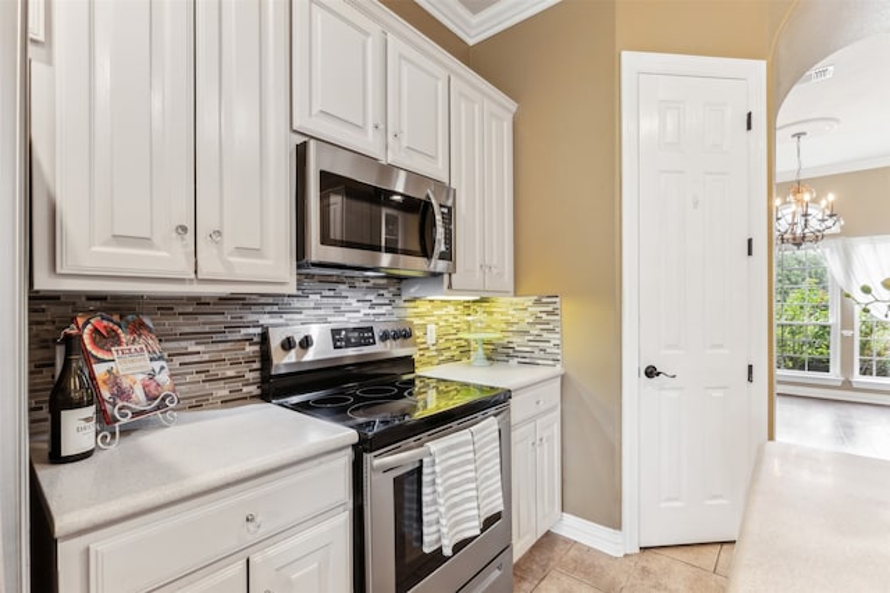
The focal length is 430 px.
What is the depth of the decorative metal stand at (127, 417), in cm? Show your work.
Edge pixels: (96, 434), (178, 402)
Actual size ≈ 24.6 cm
Size in pixels = √((178 - 96)² + (434 - 402)²) = 88 px
Depth = focal length · actual size / size in pixels = 430 · 24.6 / 88 = 120.2 cm
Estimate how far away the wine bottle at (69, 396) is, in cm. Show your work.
Edge pixels: (73, 329), (72, 462)
Actual size ≈ 31.9 cm
Size in pixels = √((73 - 72)² + (462 - 329)²) = 133 px
Depth = focal length · actual size / size in pixels = 430 · 31.9 / 133 = 103.1 cm
